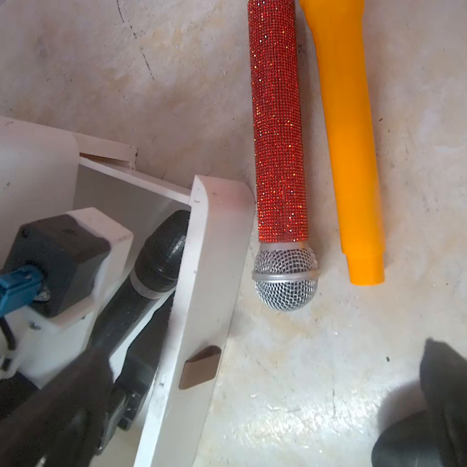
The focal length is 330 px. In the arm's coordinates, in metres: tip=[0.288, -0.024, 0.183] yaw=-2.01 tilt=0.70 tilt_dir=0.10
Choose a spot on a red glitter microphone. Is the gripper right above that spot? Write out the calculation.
Red glitter microphone: pixel (277, 120)
Going straight down, the gripper lands at: (353, 287)
Error right in the image ≈ -0.049 m
Error up in the image ≈ 0.121 m
Image right, in the arm's axes = (cos(yaw), sin(yaw)) = (cos(-2.01), sin(-2.01)) = (-0.425, -0.905)
Image up, in the arm's axes = (-sin(yaw), cos(yaw)) = (0.905, -0.425)
Move = error right × image right + error up × image up = -0.049 × (-0.425, -0.905) + 0.121 × (0.905, -0.425) = (0.130, -0.007) m
Goal = tip + move = (0.288, -0.024) + (0.130, -0.007) = (0.418, -0.031) m
Distance to move = √(0.130² + (-0.007)²) = 0.130 m
Lined up (within 0.02 m)? 0.130 ≥ 0.02, so no
